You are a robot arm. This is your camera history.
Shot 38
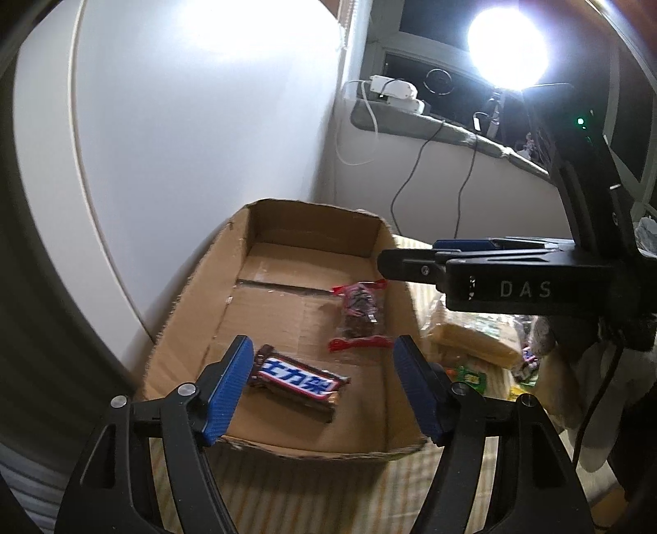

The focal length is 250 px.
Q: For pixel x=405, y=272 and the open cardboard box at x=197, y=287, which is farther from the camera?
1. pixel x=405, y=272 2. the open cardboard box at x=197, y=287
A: 2.
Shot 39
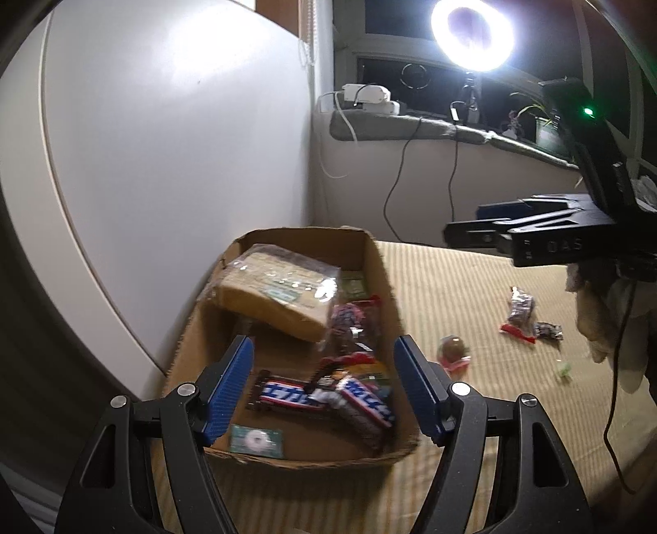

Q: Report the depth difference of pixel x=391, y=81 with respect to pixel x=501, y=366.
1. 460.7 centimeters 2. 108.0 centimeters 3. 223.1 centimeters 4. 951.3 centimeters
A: 2.
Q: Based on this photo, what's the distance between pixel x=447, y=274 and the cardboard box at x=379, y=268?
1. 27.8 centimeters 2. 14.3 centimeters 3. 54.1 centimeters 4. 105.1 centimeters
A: 2.
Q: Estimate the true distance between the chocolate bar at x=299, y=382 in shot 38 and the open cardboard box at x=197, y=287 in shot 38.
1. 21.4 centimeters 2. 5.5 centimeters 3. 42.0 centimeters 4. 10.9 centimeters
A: 4.
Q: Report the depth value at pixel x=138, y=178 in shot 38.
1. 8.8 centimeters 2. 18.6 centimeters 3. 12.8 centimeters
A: 3.
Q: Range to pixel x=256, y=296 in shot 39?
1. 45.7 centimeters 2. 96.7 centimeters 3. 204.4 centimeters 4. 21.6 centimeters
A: 4.
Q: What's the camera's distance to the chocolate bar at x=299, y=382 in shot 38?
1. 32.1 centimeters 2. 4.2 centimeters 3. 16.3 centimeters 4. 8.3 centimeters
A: 3.
